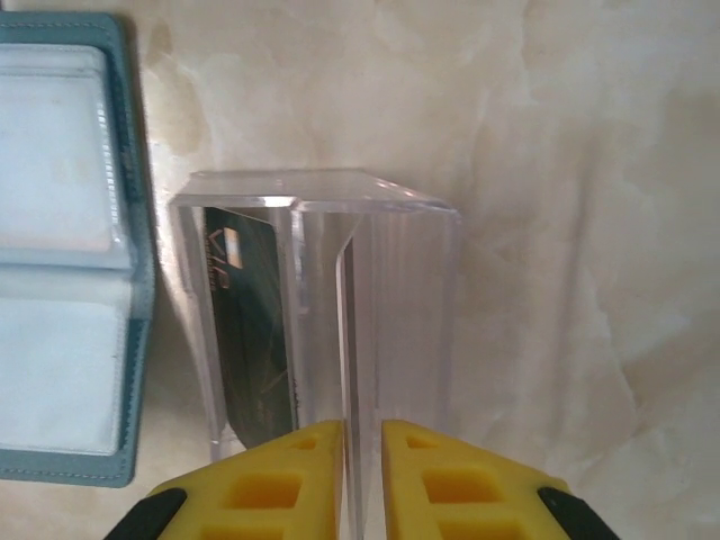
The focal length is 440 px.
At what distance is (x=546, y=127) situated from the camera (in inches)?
5.31

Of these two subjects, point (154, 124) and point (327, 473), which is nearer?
point (327, 473)

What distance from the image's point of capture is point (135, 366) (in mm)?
154

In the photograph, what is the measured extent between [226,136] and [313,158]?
0.096ft

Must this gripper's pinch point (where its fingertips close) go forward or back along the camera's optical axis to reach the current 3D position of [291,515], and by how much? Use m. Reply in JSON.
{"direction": "back", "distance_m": 0.035}

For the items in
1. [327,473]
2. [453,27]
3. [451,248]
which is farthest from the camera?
[451,248]

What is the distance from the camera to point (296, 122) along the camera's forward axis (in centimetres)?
14.1

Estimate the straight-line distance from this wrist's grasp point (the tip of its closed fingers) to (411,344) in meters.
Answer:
0.071

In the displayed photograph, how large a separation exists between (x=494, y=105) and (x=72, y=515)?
249 mm

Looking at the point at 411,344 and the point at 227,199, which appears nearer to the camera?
the point at 227,199

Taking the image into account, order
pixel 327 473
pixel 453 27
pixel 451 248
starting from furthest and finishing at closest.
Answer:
pixel 451 248 → pixel 453 27 → pixel 327 473

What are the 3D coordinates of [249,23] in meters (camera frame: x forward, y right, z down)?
(0.133, -0.034, -0.076)

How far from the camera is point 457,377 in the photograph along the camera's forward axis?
0.164 m

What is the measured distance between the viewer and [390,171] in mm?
143

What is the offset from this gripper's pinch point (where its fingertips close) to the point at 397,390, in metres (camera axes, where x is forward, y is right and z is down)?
(0.073, 0.013, 0.008)

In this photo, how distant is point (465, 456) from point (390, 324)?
86 millimetres

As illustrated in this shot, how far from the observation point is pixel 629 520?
177 mm

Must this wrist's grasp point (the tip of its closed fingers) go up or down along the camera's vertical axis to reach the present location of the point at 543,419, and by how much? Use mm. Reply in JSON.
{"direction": "down", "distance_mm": 19}

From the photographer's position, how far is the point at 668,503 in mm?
173

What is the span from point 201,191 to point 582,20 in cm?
12.6

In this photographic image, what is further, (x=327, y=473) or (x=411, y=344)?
(x=411, y=344)

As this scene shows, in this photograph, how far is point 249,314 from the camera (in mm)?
138

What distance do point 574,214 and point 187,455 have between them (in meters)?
0.177

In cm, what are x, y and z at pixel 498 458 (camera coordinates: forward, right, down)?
(7.2, 2.3, 3.0)

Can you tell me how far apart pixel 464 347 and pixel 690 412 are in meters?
0.087

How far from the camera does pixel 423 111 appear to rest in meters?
0.137

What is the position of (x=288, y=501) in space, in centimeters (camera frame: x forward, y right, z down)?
(7.1, -1.2, 3.7)
